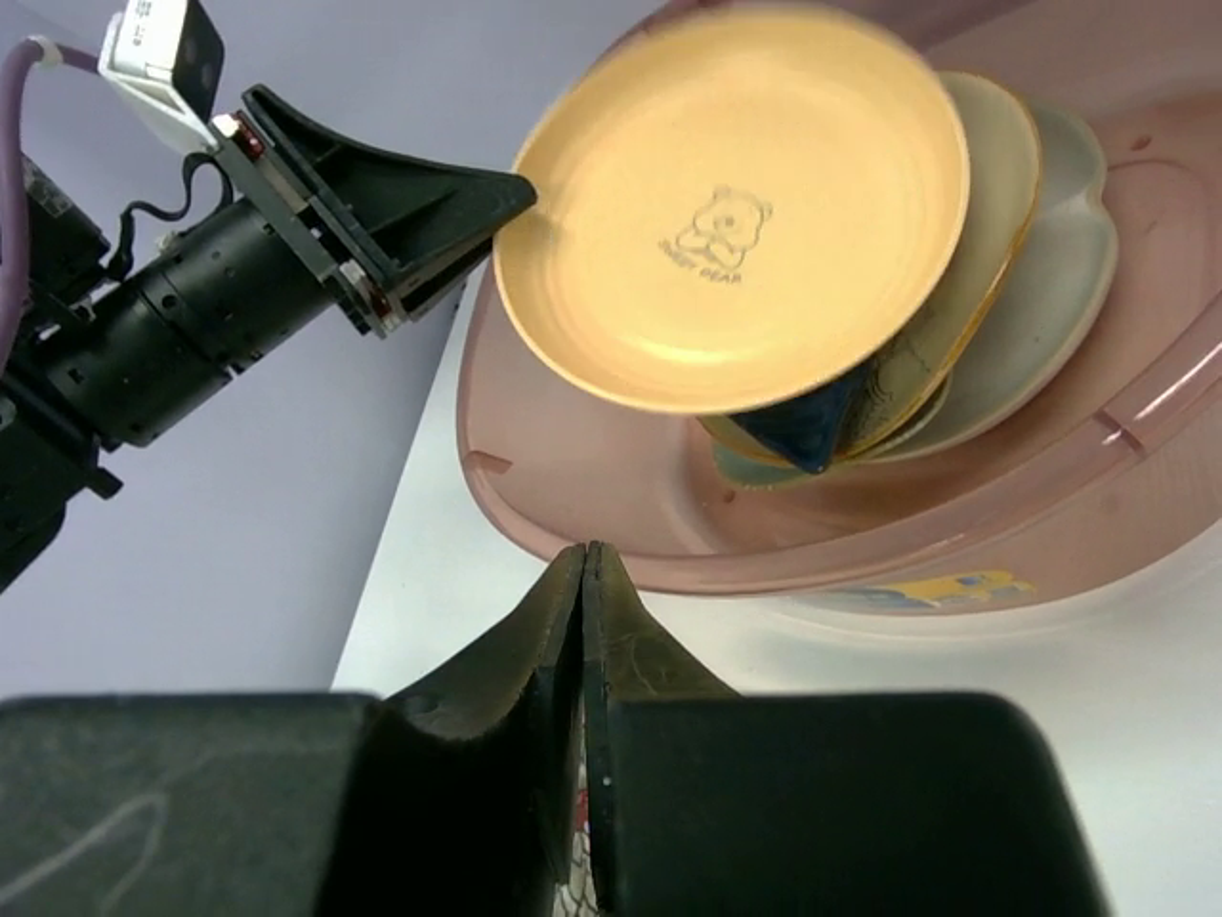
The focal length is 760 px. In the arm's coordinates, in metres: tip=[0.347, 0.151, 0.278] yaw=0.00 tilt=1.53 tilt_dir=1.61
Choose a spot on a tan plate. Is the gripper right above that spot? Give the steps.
Tan plate: pixel (993, 230)
Spot straight below the gripper: (1055, 782)
Offset right in the image ≈ 0.074 m, after correcting for the viewing angle (in raw pixels, the point is left of the landing spot)
Offset up in the image ≈ 0.171 m
Image right, in the arm's axes = (cos(yaw), sin(yaw)) = (cos(0.00), sin(0.00)) = (1.000, 0.000)
Image up, in the arm's axes = (-sin(yaw), cos(yaw)) = (0.000, 1.000)
Move = offset right * image right + offset up * image up = 0.074 * (1.000, 0.000) + 0.171 * (0.000, 1.000) = (0.074, 0.171) m
New position = tip + move = (0.347, 0.151) + (0.074, 0.171) = (0.421, 0.322) m
Length of the move = sqrt(0.074^2 + 0.171^2) = 0.186 m
Lined up (within 0.02 m)? 0.186 >= 0.02, so no
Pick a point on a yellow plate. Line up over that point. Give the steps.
Yellow plate: pixel (736, 211)
Spot straight below the gripper: (1055, 782)
Offset right in the image ≈ -0.003 m
Offset up in the image ≈ 0.204 m
Image right, in the arm's axes = (cos(yaw), sin(yaw)) = (cos(0.00), sin(0.00)) = (1.000, 0.000)
Image up, in the arm's axes = (-sin(yaw), cos(yaw)) = (0.000, 1.000)
Move = offset right * image right + offset up * image up = -0.003 * (1.000, 0.000) + 0.204 * (0.000, 1.000) = (-0.003, 0.204) m
New position = tip + move = (0.347, 0.151) + (-0.003, 0.204) = (0.344, 0.355) m
Length of the move = sqrt((-0.003)^2 + 0.204^2) = 0.204 m
Lined up before moving (within 0.02 m)? 0.204 >= 0.02, so no
